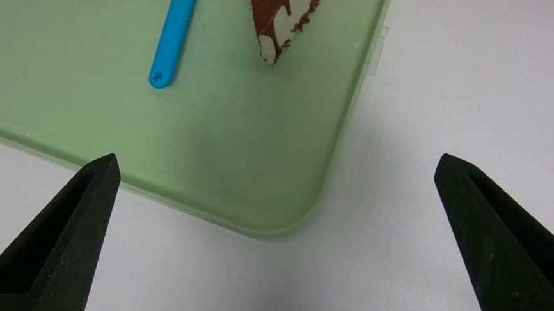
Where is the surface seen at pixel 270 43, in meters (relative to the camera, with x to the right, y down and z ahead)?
(-0.004, -0.061, 0.235)

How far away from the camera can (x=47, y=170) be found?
276mm

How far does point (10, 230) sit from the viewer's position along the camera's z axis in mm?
272

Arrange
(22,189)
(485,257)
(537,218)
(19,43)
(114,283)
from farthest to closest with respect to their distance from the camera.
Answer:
(19,43) → (22,189) → (114,283) → (537,218) → (485,257)

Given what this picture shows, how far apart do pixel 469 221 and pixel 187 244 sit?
18.2 centimetres

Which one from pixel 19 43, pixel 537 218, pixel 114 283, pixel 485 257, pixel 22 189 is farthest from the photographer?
pixel 19 43

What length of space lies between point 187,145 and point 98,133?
65mm

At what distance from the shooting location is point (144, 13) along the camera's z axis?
0.934ft

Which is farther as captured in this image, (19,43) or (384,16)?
(19,43)

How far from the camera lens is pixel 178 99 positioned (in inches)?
10.56

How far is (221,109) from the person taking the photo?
0.860ft

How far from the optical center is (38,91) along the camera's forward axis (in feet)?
0.94

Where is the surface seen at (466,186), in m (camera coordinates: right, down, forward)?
(0.046, 0.008, 0.106)

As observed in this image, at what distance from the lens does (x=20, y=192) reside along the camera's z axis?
0.28 m

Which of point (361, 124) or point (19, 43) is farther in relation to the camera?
point (19, 43)

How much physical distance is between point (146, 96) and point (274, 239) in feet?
0.41

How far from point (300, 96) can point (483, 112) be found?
0.10 meters

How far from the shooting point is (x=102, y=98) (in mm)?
278

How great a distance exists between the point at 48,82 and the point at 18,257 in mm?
251

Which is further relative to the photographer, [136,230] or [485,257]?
[136,230]

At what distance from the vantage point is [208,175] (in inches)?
10.05

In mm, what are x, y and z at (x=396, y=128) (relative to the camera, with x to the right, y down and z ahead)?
(67, -15, 245)

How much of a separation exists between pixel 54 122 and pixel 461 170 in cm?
26.6
